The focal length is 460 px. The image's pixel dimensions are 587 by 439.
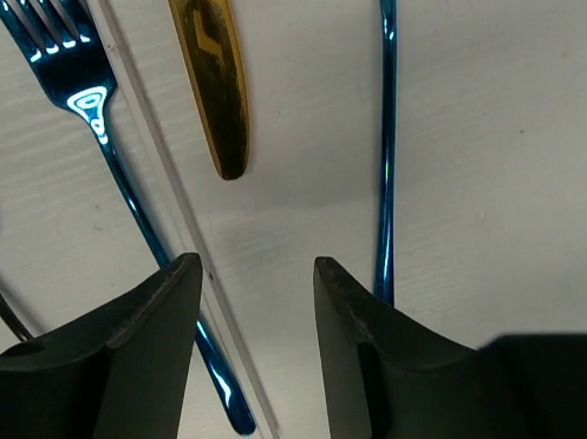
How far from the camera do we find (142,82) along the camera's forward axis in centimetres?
14.3

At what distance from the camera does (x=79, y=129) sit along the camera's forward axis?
14.6cm

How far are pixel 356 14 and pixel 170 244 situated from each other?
3.99 inches

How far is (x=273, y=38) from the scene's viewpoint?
143 millimetres

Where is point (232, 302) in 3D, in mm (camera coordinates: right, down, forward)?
(-25, 33, 184)

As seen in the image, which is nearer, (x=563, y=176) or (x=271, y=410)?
(x=563, y=176)

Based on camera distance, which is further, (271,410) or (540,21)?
(271,410)

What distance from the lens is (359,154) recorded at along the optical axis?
16.4cm

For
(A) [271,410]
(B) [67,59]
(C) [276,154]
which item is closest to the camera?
(B) [67,59]

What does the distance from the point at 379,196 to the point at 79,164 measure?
10.6cm

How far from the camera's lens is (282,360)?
20.1 centimetres

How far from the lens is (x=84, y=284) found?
0.564ft

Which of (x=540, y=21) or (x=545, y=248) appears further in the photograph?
(x=545, y=248)

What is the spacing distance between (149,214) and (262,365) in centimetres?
8.4

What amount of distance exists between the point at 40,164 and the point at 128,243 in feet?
0.13

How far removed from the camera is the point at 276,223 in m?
0.17

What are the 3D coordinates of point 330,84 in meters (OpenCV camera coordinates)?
(0.012, -0.044, 0.151)

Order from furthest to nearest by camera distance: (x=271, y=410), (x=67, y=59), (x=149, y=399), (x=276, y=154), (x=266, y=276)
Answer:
(x=271, y=410)
(x=266, y=276)
(x=276, y=154)
(x=67, y=59)
(x=149, y=399)

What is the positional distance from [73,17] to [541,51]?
0.15 m

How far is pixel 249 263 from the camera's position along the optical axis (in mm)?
177

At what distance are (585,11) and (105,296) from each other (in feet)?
0.64

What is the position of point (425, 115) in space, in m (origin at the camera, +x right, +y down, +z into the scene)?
(0.046, -0.036, 0.161)

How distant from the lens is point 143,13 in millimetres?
134
